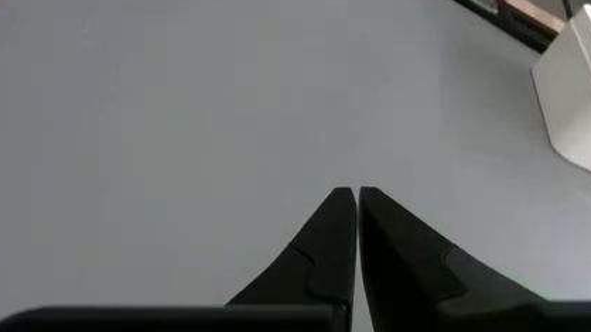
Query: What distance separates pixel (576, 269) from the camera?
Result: Maybe 39.5 centimetres.
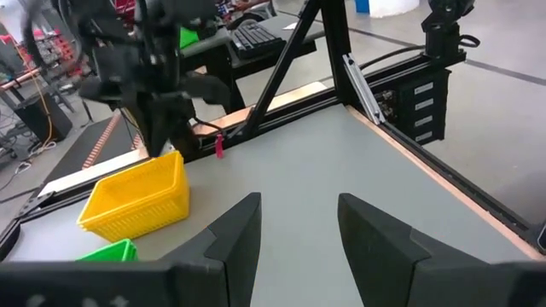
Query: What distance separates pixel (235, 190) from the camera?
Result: Maybe 47.0 centimetres.
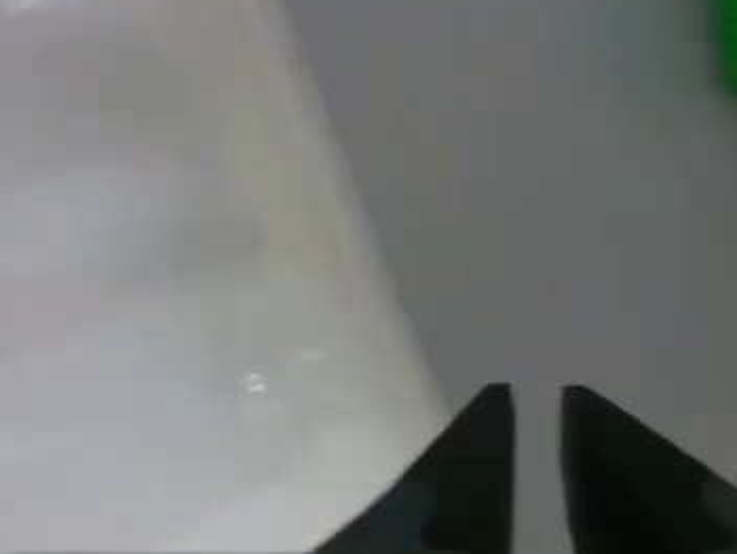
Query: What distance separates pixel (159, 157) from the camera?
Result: Maybe 23.1 centimetres.
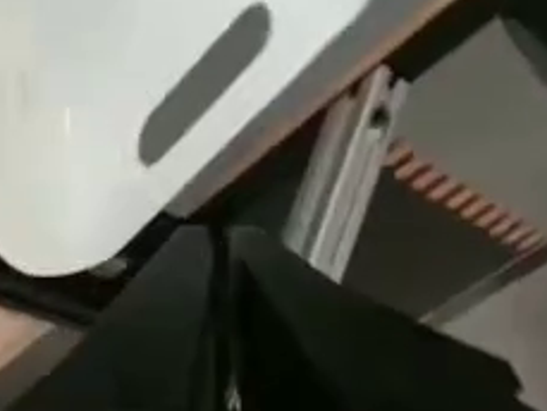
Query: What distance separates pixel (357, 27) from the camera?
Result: Maybe 28.4 centimetres.
